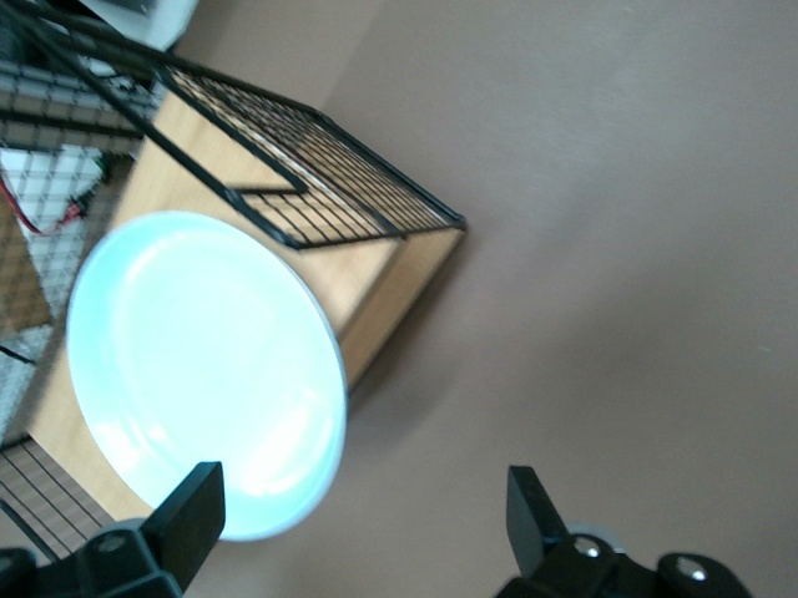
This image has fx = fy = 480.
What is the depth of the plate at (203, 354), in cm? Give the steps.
Actual size ≈ 18.4 cm
Edges: (120, 228), (297, 522)
Size in the image = √((297 - 120)² + (522 - 228)²) = 343 px
Distance = focal length × actual size / size in the image = 480 × 18.4 / 343 = 25.7 cm
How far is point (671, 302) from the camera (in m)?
0.342
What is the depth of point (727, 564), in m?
0.362
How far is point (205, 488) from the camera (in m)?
0.135
